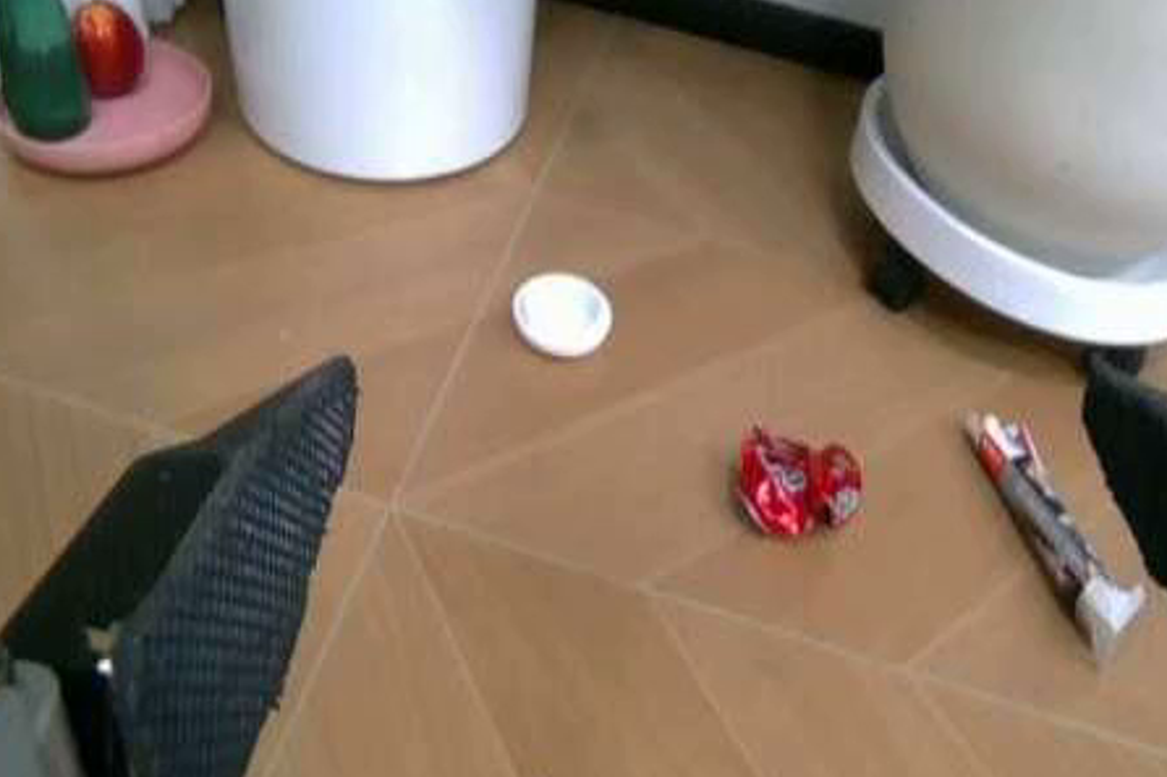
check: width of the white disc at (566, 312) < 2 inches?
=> No.
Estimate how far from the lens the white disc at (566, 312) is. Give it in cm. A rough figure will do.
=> Estimated at 80 centimeters.
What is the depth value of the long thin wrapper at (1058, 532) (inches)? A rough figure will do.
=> Somewhere near 27 inches.
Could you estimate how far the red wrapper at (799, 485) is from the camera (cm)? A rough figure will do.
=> It's 66 centimeters away.
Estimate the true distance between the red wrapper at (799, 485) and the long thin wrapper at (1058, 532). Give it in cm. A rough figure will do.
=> roughly 22 centimeters
